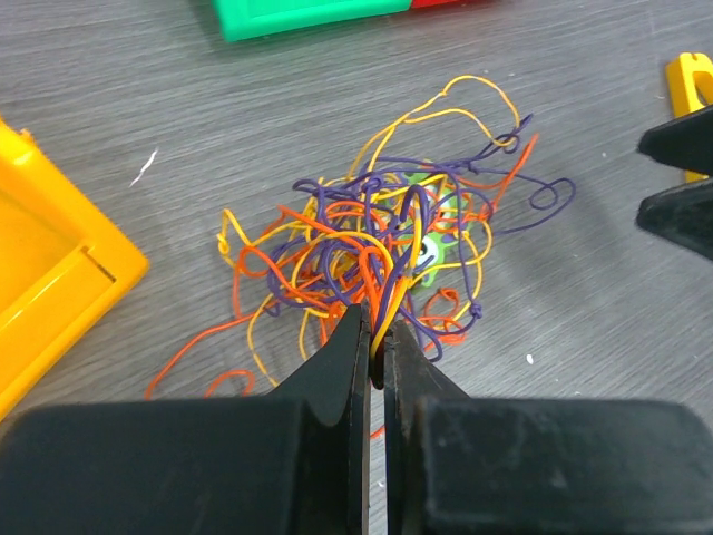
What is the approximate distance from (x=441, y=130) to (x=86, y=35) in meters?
0.211

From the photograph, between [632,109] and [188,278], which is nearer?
[188,278]

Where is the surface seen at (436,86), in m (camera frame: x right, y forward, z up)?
(0.055, 0.324, 0.123)

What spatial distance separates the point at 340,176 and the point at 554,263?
0.491ft

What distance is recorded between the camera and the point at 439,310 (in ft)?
0.909

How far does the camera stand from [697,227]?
18.7 centimetres

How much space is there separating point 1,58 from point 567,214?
34.0 centimetres

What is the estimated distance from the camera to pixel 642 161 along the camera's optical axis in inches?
14.02

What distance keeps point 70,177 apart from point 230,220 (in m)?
0.078

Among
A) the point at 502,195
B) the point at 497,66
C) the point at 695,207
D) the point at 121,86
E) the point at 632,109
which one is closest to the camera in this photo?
the point at 695,207

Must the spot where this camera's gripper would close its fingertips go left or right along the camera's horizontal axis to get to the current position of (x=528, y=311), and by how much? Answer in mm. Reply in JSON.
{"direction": "right", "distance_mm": 100}

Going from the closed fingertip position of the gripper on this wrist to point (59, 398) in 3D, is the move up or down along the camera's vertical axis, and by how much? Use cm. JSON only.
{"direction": "down", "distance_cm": 3.9}

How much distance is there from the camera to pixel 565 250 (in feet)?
1.026

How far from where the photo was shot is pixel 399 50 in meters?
0.325

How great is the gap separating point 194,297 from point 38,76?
0.141 metres

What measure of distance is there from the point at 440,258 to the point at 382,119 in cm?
9.9

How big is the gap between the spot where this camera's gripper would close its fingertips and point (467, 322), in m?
0.144

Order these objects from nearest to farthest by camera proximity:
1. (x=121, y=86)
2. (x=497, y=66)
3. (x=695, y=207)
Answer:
(x=695, y=207)
(x=121, y=86)
(x=497, y=66)

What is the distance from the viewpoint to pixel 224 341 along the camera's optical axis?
243 mm

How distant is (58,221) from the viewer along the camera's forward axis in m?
0.194

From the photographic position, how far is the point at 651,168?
1.168ft

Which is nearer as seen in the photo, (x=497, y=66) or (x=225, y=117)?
(x=225, y=117)

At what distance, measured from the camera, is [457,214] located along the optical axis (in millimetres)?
281

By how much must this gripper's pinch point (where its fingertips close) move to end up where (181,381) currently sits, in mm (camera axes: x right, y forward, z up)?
(-90, 84, -35)

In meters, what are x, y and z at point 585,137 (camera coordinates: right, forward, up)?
(0.171, 0.347, 0.097)

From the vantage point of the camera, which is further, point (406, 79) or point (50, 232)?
point (406, 79)

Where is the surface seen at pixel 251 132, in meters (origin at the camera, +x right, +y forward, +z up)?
(-0.060, 0.279, 0.077)
